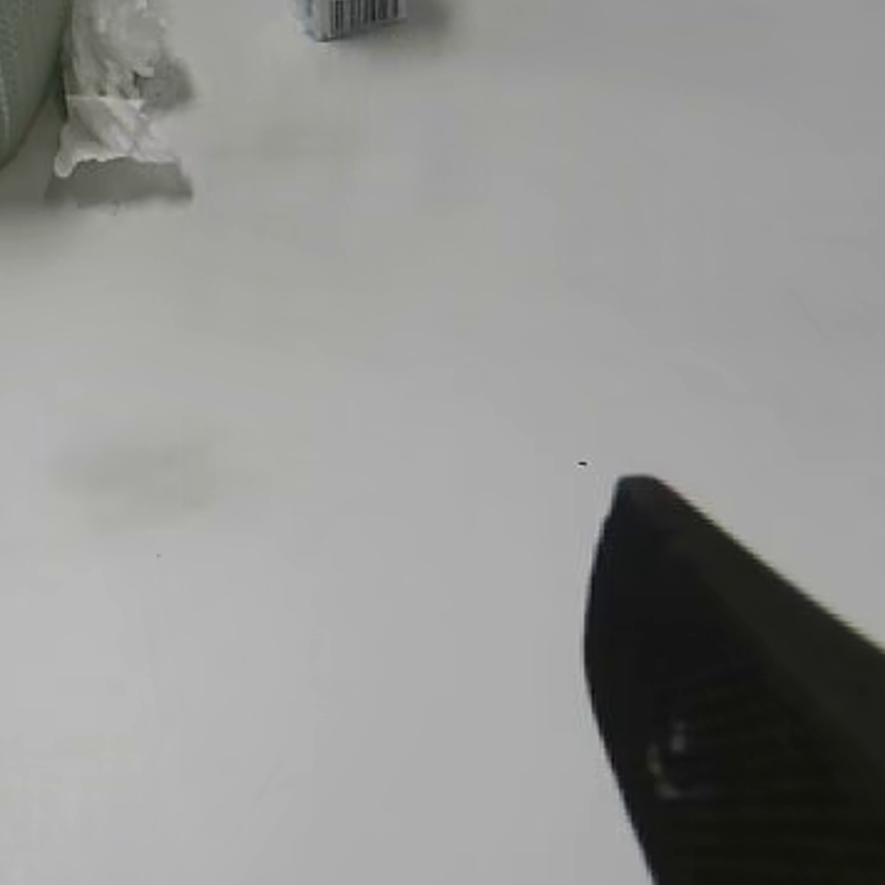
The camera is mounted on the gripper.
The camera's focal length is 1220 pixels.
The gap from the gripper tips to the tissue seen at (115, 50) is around 38cm.
